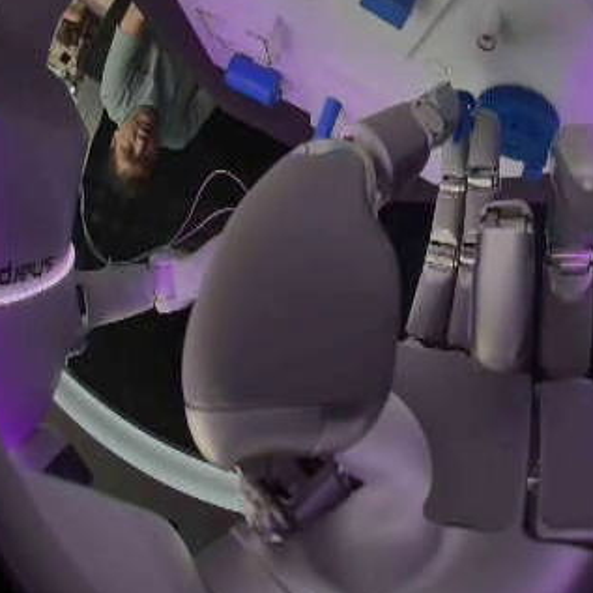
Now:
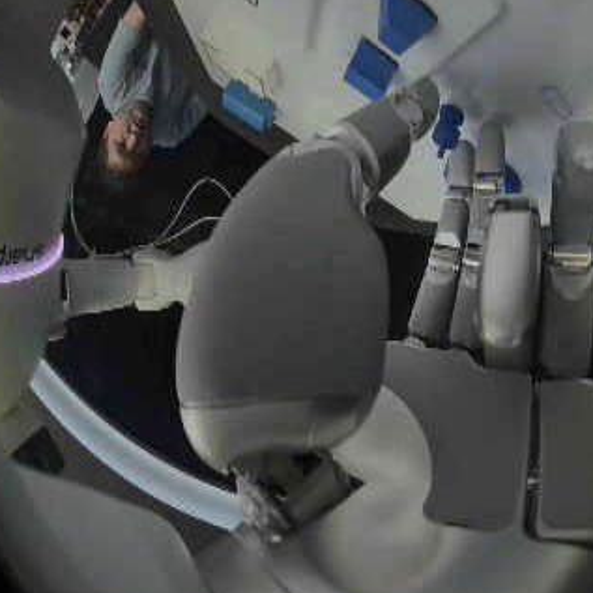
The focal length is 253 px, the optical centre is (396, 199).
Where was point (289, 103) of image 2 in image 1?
[296, 68]
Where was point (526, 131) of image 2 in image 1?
[567, 52]
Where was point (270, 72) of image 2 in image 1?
[273, 32]
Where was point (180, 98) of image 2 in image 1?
[185, 96]
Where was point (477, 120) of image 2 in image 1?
[512, 44]
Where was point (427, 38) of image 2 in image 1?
out of view
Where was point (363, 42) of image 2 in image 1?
out of view
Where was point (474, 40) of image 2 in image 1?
out of view
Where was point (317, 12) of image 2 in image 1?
out of view
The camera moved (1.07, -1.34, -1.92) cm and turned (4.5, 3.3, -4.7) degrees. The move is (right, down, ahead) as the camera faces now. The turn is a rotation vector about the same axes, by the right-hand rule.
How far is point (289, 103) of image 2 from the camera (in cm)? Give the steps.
In image 1: (296, 68)
Lens distortion: too large to triangulate
Depth by eye ≈ 25.1 cm
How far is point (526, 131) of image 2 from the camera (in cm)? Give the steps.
In image 1: (567, 52)
Lens distortion: too large to triangulate
Depth by eye ≈ 13.1 cm
